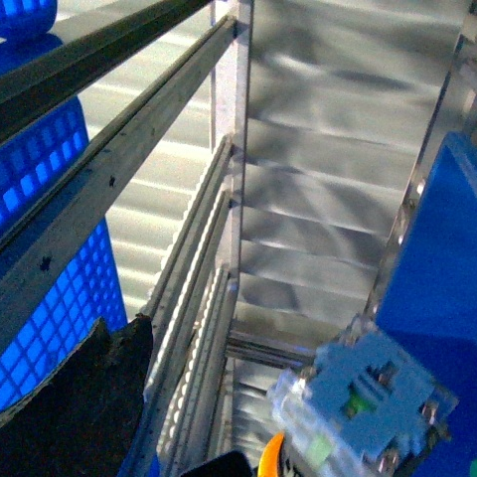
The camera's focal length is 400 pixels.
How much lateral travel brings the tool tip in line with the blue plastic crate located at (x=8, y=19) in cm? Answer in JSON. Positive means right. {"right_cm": -19.0}
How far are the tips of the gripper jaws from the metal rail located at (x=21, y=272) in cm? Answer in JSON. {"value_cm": 21.2}
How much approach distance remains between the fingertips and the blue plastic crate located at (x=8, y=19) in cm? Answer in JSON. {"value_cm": 20.9}
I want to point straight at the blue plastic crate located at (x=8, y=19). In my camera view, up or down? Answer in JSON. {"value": "up"}
